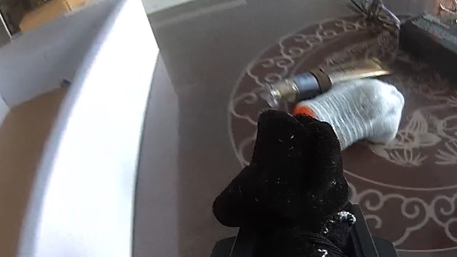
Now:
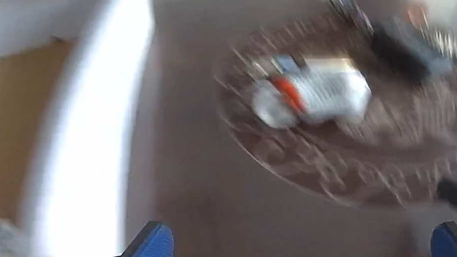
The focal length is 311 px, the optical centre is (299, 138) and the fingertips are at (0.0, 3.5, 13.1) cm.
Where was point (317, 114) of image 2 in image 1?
[344, 141]
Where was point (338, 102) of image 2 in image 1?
[367, 122]
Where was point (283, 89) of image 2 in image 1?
[302, 114]
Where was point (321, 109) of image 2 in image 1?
[348, 134]
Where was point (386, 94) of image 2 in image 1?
[426, 102]
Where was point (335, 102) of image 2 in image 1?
[363, 123]
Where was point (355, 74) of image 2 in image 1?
[384, 84]
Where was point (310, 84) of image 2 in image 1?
[333, 105]
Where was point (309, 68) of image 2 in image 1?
[332, 85]
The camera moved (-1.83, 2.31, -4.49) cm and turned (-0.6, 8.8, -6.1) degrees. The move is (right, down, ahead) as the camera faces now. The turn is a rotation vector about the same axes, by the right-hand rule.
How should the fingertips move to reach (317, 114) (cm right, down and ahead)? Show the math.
Match in image 1: (344, 141)
Lens distortion: small
With the camera's turn undone = (344, 141) rotated by (0.6, -8.8, 6.1) degrees = (296, 140)
Disparity in y = 140 − 114 = 26 px
Pixels from centre = 140 − 138 = 2 px
Depth = (focal length × move down − pixels from centre × move ahead) ÷ disparity = (311 × 2.31 − 2 × (-4.49)) ÷ 26 = (718.41 − (-8.98)) ÷ 26 = 727.39 ÷ 26 = 28.0 cm
Right of the camera = (x − centre x) × depth ÷ focal length = (317 − 299) × 28.0 ÷ 311 = 1.6 cm
Down from the camera = (y − centre y) × depth ÷ focal length = (114 − 138) × 28.0 ÷ 311 = -2.2 cm
Offset = (right, down, depth) − fingertips = (1.6, -2.2, 28.0) − (0.0, 3.5, 13.1) = (1.6, -5.7, 14.9) cm
Is that point where the fingertips would close? no
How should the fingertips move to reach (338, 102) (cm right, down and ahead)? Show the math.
Match in image 1: (367, 122)
Lens distortion: small
With the camera's turn undone = (367, 122) rotated by (0.6, -8.8, 6.1) degrees = (320, 124)
Disparity in y = 124 − 102 = 22 px
Pixels from centre = 124 − 138 = -14 px
Depth = (focal length × move down − pixels from centre × move ahead) ÷ disparity = (311 × 2.31 − (-14) × (-4.49)) ÷ 22 = (718.41 − 62.86) ÷ 22 = 655.55 ÷ 22 = 29.8 cm
Right of the camera = (x − centre x) × depth ÷ focal length = (338 − 299) × 29.8 ÷ 311 = 3.7 cm
Down from the camera = (y − centre y) × depth ÷ focal length = (102 − 138) × 29.8 ÷ 311 = -3.4 cm
Offset = (right, down, depth) − fingertips = (3.7, -3.4, 29.8) − (0.0, 3.5, 13.1) = (3.7, -6.9, 16.7) cm
Is that point where the fingertips would close? no
